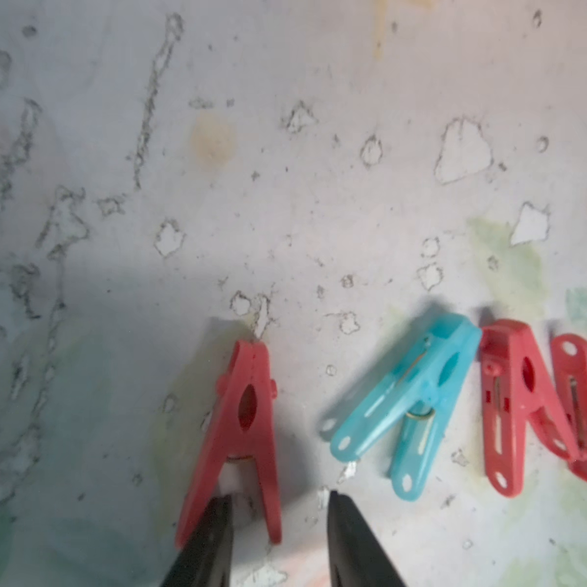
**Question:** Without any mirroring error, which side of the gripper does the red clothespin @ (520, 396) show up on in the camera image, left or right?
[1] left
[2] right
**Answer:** [2] right

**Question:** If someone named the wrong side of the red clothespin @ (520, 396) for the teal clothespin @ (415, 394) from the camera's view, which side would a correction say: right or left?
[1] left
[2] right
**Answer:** [1] left

